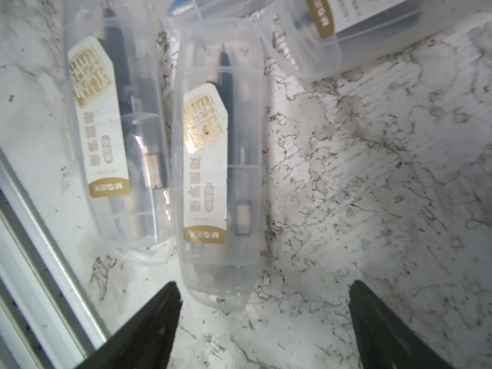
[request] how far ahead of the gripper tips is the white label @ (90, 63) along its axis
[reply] 2.1 in
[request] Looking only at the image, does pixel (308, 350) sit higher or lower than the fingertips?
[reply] Lower
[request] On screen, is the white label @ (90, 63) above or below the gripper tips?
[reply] Above
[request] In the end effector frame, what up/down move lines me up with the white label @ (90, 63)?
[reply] Up by 3.5 in
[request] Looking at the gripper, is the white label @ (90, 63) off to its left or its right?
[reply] Left
